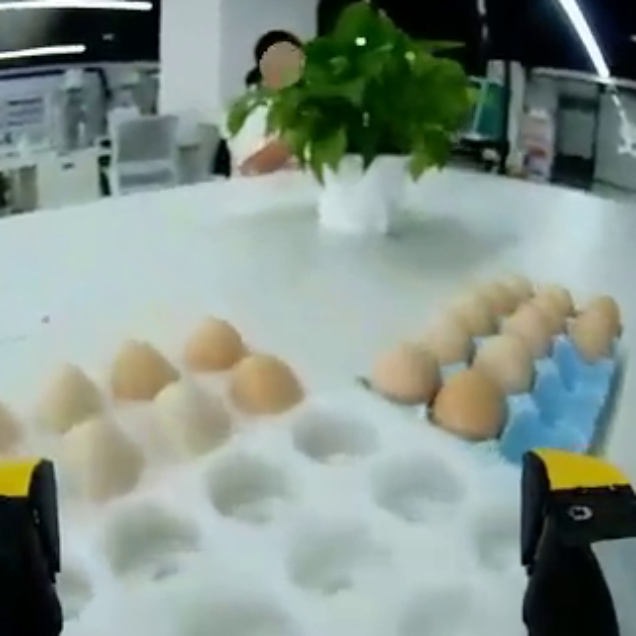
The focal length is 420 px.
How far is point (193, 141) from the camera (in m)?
2.838
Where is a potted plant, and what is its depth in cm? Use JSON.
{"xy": [371, 117], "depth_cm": 51.2}
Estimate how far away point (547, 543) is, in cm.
6.0
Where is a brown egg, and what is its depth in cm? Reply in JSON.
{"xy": [264, 387], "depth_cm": 22.0}
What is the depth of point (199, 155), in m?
2.871
